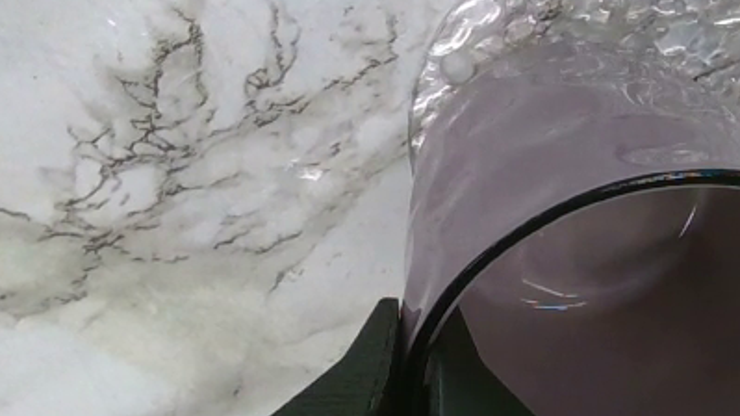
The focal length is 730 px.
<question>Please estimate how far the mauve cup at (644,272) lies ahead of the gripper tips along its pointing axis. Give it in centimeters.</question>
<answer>3.9</answer>
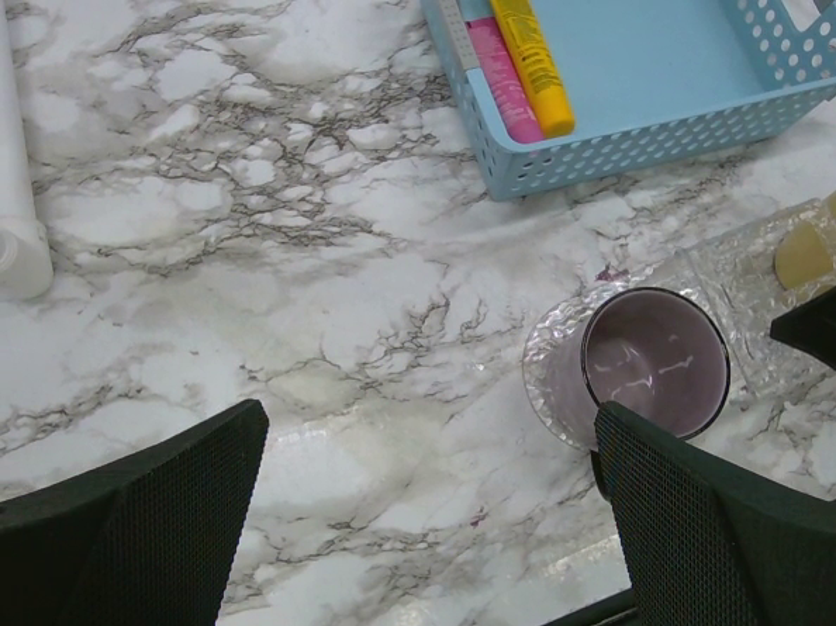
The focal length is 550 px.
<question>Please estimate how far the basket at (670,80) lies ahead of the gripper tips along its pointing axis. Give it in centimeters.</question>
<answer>39.0</answer>
